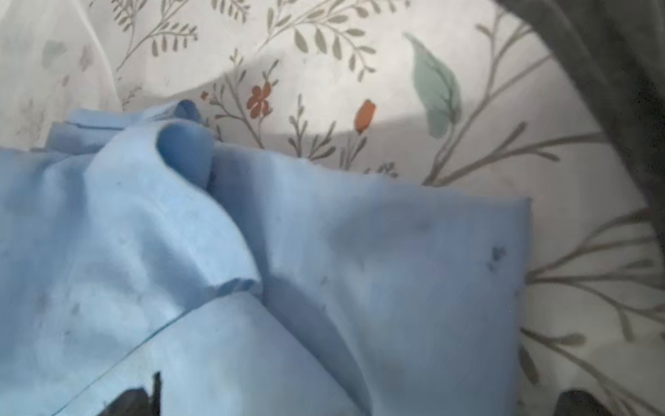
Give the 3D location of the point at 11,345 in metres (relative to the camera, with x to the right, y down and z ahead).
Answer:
(-0.103, 0.040, 0.157)

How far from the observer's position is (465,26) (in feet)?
0.403

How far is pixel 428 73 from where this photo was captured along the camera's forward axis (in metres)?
0.129

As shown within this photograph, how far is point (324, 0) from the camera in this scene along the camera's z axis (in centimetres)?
15.5

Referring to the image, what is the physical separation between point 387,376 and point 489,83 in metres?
0.074

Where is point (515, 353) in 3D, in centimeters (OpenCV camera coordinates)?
(4.2, 3.0, 10.6)

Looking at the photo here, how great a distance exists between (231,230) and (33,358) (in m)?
0.080

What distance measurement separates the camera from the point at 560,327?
0.340ft

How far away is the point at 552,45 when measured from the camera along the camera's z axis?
0.268 feet

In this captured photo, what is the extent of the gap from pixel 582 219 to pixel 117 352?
13.3cm

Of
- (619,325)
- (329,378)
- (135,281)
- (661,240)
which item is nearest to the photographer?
(661,240)

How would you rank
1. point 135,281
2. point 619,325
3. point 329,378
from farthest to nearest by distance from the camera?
1. point 135,281
2. point 329,378
3. point 619,325

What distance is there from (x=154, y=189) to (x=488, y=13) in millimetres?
107

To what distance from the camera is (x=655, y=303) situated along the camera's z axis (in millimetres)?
94

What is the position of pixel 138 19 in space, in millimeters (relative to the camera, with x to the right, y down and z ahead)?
(-97, -89, 226)

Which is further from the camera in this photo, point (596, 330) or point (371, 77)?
point (371, 77)

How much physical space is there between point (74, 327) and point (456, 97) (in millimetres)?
133

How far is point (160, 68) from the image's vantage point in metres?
0.210

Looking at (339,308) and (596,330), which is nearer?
(596,330)

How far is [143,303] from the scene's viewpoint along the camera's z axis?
5.55 inches

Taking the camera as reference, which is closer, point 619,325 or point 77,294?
point 619,325

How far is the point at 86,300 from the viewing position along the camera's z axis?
150mm
